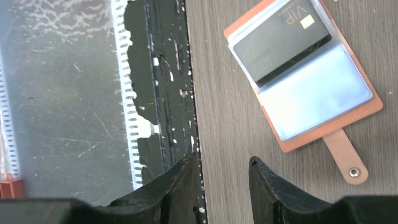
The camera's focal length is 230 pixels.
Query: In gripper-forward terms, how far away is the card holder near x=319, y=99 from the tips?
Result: Around 9.2 centimetres forward.
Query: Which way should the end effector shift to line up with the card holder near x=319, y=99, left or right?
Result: My answer: right.
